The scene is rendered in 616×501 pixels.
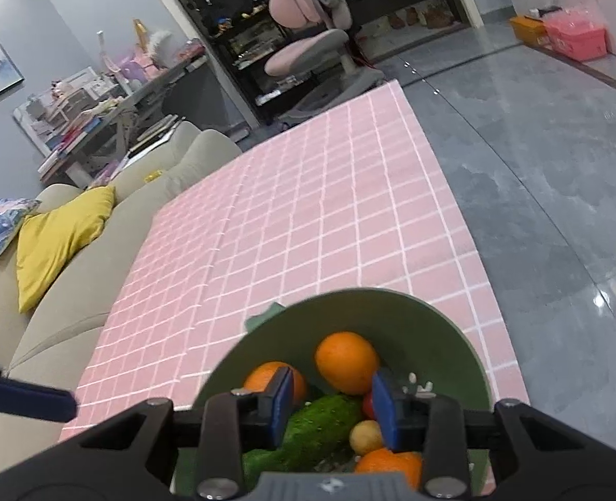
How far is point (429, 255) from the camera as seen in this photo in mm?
346

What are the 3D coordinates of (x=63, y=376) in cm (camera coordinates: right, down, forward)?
(-48.0, 23.1, 61.6)

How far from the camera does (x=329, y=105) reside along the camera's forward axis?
1.964 metres

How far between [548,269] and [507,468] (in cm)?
80.1

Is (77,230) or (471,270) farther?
(77,230)

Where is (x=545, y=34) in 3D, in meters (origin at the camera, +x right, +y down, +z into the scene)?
(1.139, -1.108, 1.445)

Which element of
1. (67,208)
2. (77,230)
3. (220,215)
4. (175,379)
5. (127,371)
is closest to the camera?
(175,379)

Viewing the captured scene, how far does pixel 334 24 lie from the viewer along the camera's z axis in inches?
72.48

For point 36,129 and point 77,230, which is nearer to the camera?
point 77,230

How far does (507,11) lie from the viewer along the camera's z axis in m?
2.040

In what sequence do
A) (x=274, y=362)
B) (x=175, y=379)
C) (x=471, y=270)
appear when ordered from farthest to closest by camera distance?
1. (x=175, y=379)
2. (x=471, y=270)
3. (x=274, y=362)

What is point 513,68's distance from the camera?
4.837ft

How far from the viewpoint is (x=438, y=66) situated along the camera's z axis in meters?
1.907

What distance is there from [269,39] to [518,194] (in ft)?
6.868

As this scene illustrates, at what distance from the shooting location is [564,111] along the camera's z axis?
1056 millimetres

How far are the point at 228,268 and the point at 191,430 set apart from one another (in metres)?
0.448

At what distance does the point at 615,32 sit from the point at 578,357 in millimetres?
1474

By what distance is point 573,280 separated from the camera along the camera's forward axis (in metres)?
0.655

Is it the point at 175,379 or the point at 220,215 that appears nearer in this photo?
the point at 175,379

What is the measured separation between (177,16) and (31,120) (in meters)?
1.210

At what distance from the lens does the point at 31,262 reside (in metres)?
1.125

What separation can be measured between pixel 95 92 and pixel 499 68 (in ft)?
7.014

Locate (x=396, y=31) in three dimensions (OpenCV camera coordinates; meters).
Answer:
(0.779, -2.043, 3.127)
